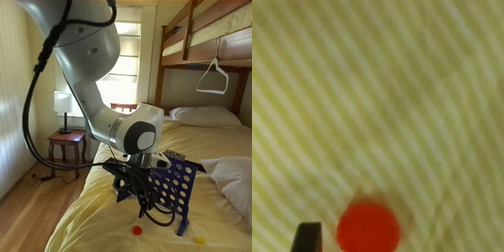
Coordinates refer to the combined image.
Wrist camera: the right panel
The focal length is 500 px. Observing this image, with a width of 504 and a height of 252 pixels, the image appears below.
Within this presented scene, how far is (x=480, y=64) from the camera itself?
0.238 metres

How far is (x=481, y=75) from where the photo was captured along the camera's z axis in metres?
0.240

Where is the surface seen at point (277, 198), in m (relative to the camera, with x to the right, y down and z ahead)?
(-0.050, 0.036, 0.246)

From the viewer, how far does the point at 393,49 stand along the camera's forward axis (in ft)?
0.768

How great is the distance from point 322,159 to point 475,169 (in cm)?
7.7

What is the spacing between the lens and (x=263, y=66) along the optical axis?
0.758ft

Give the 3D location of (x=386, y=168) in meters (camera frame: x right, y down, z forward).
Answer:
(0.004, 0.021, 0.247)

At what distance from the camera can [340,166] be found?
9.58 inches

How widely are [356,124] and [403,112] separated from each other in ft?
0.076

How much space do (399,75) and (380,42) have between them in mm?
17

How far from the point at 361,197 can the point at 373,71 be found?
6.4cm

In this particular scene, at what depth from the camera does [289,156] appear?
0.789 feet

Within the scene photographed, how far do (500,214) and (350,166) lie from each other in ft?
0.269

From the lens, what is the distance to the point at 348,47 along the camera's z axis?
23.2 centimetres

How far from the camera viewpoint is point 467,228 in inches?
10.16

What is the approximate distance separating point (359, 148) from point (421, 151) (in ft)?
0.102

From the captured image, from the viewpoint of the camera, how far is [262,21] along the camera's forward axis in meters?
0.228

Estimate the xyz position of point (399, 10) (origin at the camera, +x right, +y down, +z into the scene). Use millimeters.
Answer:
(10, -52, 232)
